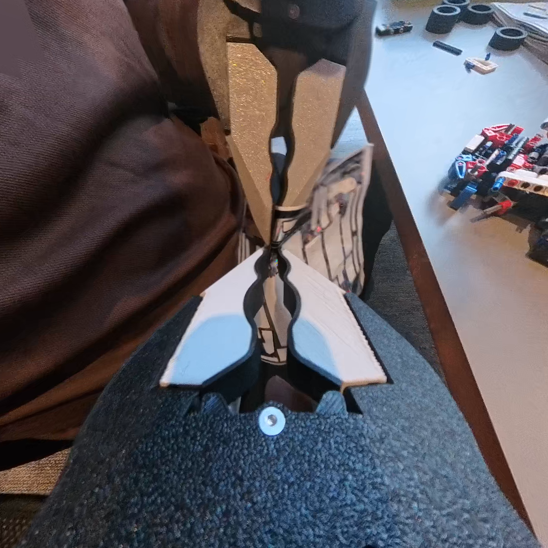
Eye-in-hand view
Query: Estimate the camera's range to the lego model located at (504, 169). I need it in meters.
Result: approx. 0.209 meters
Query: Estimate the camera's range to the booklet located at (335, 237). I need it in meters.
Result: approx. 0.177 meters
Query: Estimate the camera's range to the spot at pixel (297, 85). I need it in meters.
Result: approx. 0.120 meters
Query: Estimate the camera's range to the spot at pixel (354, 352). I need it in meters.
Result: approx. 0.072 meters
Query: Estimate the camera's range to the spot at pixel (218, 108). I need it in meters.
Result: approx. 0.118 meters
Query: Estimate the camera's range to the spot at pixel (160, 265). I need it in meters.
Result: approx. 0.167 meters
